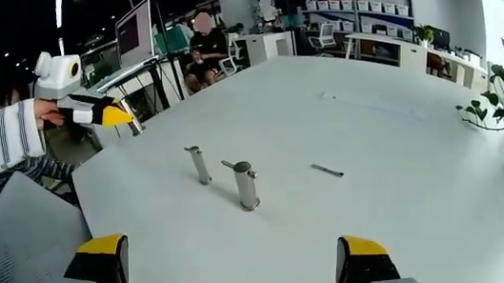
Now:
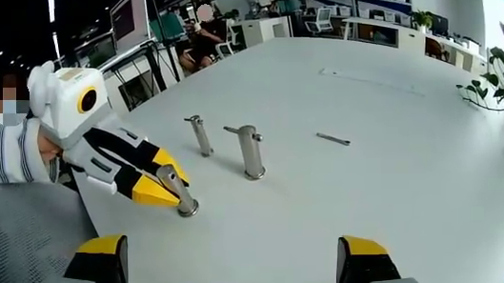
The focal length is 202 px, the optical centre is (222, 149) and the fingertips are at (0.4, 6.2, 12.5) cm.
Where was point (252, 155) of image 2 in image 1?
[247, 189]
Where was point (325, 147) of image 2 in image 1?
[319, 179]
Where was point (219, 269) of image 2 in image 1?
out of view
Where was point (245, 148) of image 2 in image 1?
[240, 182]
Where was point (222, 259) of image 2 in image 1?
out of view
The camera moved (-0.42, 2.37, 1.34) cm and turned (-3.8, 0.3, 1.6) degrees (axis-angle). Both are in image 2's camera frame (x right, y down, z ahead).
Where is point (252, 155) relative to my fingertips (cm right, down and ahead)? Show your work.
In image 1: (247, 189)
Lens distortion: small
Without the rotation = (247, 189) rotated by (3.8, -0.3, -1.6) degrees = (247, 175)
Shift in y = 175 - 155 = 20 px
Pixels from centre = 175 - 149 = 26 px
Depth = (focal length * move down - pixels from centre * move ahead) / shift = (202 * 2.37 - 26 * 1.34) / 20 = (478.74 - 34.84) / 20 = 443.9 / 20 = 22.2 cm
Right of the camera = (x - centre x) * depth / focal length = (252 - 222) * 22.2 / 202 = 3.3 cm
Down from the camera = (y - centre y) * depth / focal length = (155 - 149) * 22.2 / 202 = 0.7 cm
Offset = (right, down, depth) - fingertips = (3.3, 0.7, 22.2) - (0.4, 6.2, 12.5) = (2.9, -5.5, 9.7) cm
Between the fingers? no
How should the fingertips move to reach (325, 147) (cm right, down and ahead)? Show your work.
In image 1: (319, 179)
Lens distortion: too large to triangulate
Depth by eye ≈ 24.7 cm
Right of the camera ≈ 13.9 cm
Down from the camera ≈ -0.3 cm
Offset = (right, down, depth) - fingertips = (13.9, -0.3, 24.7) - (0.4, 6.2, 12.5) = (13.5, -6.5, 12.2) cm
Between the fingers? no
